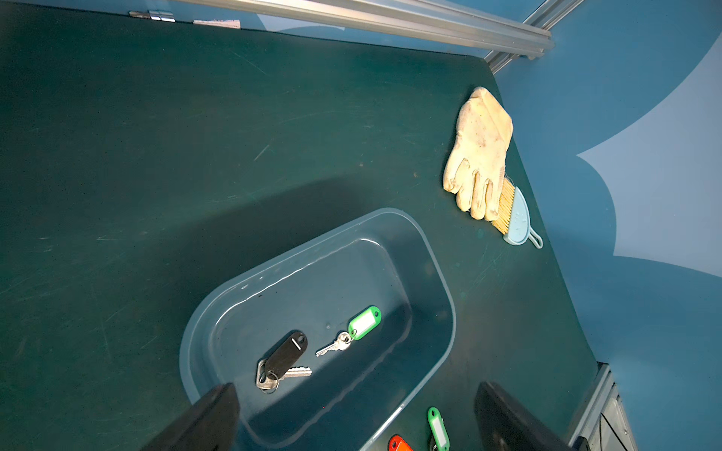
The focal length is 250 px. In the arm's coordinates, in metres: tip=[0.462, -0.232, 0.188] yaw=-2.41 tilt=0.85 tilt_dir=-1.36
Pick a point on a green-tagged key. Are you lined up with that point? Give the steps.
Green-tagged key: pixel (367, 320)
Where the gripper would land if lowered straight down: (268, 333)
Gap right in the image ≈ 0.109 m
Gap up in the image ≈ 0.007 m
Image right, in the arm's axes = (cos(yaw), sin(yaw)) = (cos(-2.41), sin(-2.41)) = (-0.744, -0.668)
Image up, in the arm's axes = (-sin(yaw), cos(yaw)) = (0.668, -0.744)
Move = gap right × image right + gap up × image up = 0.109 × (-0.744, -0.668) + 0.007 × (0.668, -0.744) = (-0.076, -0.078) m
New position = tip + move = (0.462, -0.232) + (-0.076, -0.078) = (0.386, -0.310) m
Length of the move = √((-0.076)² + (-0.078)²) = 0.109 m
Lined up (within 0.02 m)? 0.109 ≥ 0.02, so no
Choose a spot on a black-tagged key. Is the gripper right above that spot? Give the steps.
Black-tagged key: pixel (291, 348)
Where the gripper would land if lowered straight down: (268, 333)
Gap right in the image ≈ 0.023 m
Gap up in the image ≈ -0.014 m
Image right, in the arm's axes = (cos(yaw), sin(yaw)) = (cos(-2.41), sin(-2.41)) = (-0.744, -0.668)
Image up, in the arm's axes = (-sin(yaw), cos(yaw)) = (0.668, -0.744)
Move = gap right × image right + gap up × image up = 0.023 × (-0.744, -0.668) + (-0.014) × (0.668, -0.744) = (-0.026, -0.005) m
New position = tip + move = (0.462, -0.232) + (-0.026, -0.005) = (0.436, -0.237) m
Length of the move = √((-0.026)² + (-0.005)²) = 0.026 m
Lined up (within 0.02 m)? 0.026 ≥ 0.02, so no
